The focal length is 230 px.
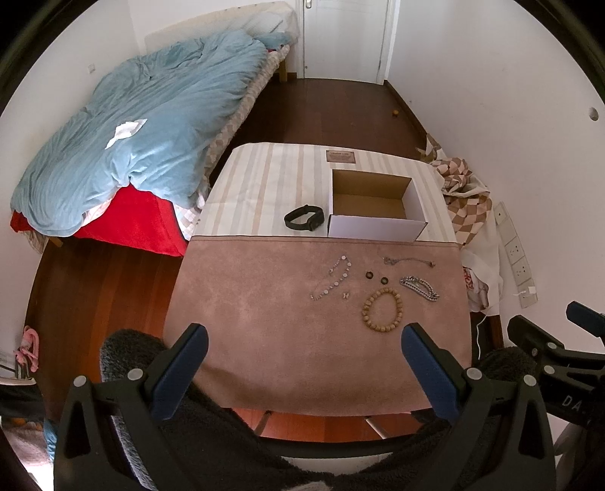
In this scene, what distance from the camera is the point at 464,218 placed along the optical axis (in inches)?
30.17

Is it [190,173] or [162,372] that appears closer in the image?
[162,372]

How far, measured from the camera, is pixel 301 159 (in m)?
0.551

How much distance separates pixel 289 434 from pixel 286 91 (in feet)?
7.901

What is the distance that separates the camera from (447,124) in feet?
3.363

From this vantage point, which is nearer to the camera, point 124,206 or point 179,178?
point 179,178

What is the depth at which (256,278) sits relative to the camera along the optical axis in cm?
39.9

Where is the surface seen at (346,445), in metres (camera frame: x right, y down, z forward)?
(0.071, 0.317, 0.290)

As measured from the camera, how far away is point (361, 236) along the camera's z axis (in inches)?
16.94

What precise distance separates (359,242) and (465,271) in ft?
1.751

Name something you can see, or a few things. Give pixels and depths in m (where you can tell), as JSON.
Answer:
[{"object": "chunky silver chain bracelet", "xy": [420, 289]}, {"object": "black wristband", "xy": [304, 218], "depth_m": 0.460}, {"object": "wooden bead bracelet", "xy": [382, 309]}, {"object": "pink suede cloth", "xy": [264, 340], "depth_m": 0.348}, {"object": "fine necklace", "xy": [408, 261]}, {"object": "thin disc-link chain", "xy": [333, 277]}]

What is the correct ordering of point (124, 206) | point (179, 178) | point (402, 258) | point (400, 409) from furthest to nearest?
point (124, 206), point (179, 178), point (402, 258), point (400, 409)

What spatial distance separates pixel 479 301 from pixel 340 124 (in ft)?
4.549

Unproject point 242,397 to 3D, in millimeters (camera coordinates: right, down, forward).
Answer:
(-96, 219, 302)

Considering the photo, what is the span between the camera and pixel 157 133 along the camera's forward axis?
0.411m

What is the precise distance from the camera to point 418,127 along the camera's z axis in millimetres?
1403

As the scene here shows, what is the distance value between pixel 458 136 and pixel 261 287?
128.6 cm

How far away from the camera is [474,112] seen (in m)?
0.752
